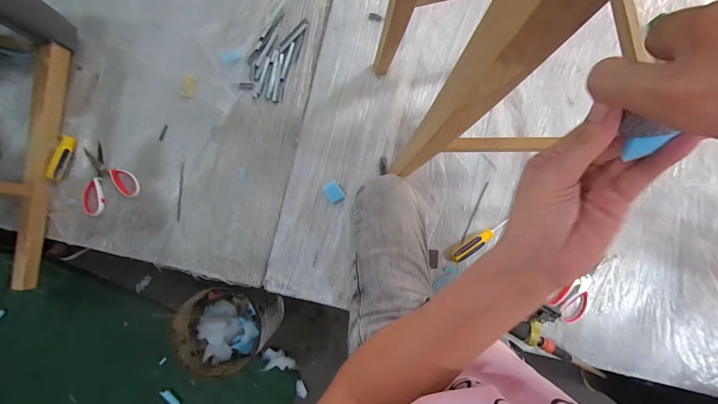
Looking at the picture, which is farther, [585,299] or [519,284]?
[585,299]

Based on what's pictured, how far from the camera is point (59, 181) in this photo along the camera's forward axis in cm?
77.9

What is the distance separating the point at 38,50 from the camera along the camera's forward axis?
76.7 cm

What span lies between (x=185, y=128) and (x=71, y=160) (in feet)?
1.050

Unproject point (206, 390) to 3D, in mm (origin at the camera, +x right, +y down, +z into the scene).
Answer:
(-631, 778, 1261)

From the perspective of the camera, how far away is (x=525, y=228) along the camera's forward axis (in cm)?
22.5

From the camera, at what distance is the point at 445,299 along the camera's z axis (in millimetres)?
267

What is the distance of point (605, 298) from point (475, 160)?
1.446 feet

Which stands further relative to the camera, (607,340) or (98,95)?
(98,95)

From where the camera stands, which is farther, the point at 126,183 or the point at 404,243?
the point at 126,183

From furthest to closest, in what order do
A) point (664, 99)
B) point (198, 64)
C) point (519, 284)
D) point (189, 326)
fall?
point (189, 326), point (198, 64), point (519, 284), point (664, 99)

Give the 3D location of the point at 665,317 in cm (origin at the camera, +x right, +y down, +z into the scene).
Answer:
(71.7, 27.0, 71.5)

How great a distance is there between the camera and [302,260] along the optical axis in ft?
2.434

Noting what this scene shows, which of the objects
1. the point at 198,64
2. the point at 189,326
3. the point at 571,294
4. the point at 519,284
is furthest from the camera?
the point at 189,326

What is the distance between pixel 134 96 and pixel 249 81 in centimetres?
31.0

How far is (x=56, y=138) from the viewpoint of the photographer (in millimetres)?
791

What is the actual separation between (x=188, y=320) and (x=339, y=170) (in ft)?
2.546

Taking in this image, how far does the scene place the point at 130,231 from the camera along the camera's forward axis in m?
0.752

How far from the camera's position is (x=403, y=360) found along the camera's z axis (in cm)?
29.0

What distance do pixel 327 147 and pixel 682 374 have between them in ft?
3.224

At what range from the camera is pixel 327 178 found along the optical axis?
76.0 cm

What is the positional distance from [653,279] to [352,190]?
0.741m

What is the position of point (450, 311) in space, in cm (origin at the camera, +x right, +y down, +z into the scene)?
(7.8, 9.4, 26.3)
